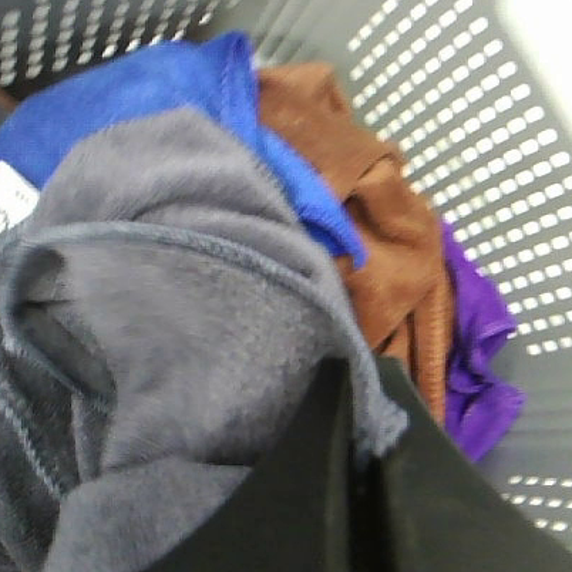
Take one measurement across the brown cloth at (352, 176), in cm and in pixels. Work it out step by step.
Physical size: about 14.7 cm
Opposite edges: (299, 65), (445, 370)
Apparent size = sqrt((445 - 299)^2 + (370 - 65)^2) = 338 px
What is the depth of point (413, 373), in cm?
28.1
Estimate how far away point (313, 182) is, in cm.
25.8
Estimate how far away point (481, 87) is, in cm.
28.7
